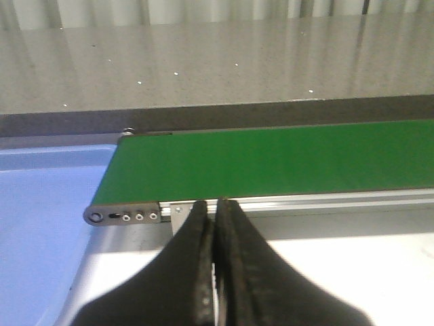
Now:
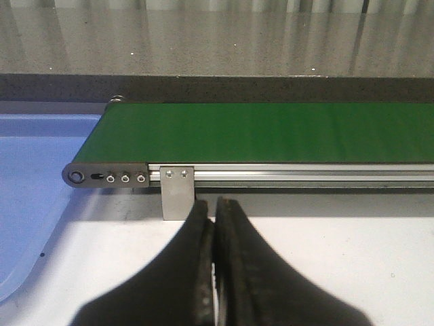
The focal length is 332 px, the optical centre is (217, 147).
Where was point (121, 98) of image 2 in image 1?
[131, 131]
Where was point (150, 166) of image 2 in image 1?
[161, 203]
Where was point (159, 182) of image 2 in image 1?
[170, 217]
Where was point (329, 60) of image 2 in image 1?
[327, 78]
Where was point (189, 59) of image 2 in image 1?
[193, 85]
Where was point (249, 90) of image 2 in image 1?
[251, 115]
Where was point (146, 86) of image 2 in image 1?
[154, 117]
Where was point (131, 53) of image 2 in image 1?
[139, 81]
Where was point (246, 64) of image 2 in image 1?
[247, 89]
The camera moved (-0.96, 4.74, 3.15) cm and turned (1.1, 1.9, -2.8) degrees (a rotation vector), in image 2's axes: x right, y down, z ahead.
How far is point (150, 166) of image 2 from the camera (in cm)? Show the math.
In image 1: (161, 203)
Lens distortion: small
With the camera's turn undone = (161, 203) rotated by (-1.1, -1.9, 2.8) degrees = (147, 207)
Shift in y = 207 - 166 = 41 px
Pixels from centre = 207 - 147 = 60 px
Depth = (focal length * move down - pixels from centre * move ahead) / shift = (332 * 4.74 - 60 * 3.15) / 41 = (1573.68 - 189) / 41 = 1384.68 / 41 = 33.8 cm
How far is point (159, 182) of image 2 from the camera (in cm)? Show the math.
In image 1: (170, 217)
Lens distortion: small
With the camera's turn undone = (170, 217) rotated by (-1.1, -1.9, 2.8) degrees = (155, 221)
Shift in y = 221 - 182 = 39 px
Pixels from centre = 221 - 147 = 74 px
Depth = (focal length * move down - pixels from centre * move ahead) / shift = (332 * 4.74 - 74 * 3.15) / 39 = (1573.68 - 233.1) / 39 = 1340.58 / 39 = 34.4 cm
